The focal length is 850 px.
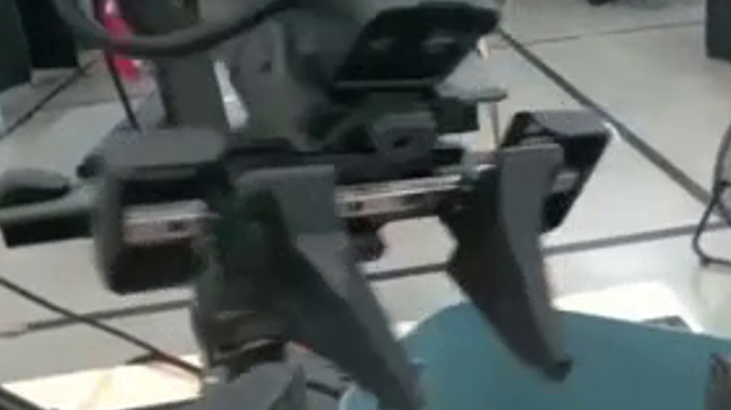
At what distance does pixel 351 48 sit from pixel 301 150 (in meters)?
0.041

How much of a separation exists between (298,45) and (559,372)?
13.7cm

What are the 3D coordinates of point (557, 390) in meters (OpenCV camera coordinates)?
(0.146, 0.140, 0.625)

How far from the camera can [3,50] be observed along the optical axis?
5789 mm

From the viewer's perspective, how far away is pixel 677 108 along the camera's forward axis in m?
4.182

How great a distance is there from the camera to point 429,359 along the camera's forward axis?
2.029 ft

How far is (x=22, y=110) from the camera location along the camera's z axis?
5577 mm

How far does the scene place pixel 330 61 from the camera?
27.2cm

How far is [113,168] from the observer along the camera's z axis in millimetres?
240

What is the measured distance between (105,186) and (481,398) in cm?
46.5

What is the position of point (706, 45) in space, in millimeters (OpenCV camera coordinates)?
(2058, -958, 4984)

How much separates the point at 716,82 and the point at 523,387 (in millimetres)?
4280

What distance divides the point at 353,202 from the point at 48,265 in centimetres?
327.8

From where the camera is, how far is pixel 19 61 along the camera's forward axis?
590.6cm

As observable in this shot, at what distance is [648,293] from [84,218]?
752 millimetres

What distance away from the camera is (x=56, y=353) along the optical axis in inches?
108.31

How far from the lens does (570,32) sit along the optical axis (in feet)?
18.911

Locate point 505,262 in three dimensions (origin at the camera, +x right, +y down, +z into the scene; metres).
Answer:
(0.048, 0.020, 0.283)

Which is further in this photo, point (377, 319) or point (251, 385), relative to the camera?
point (377, 319)
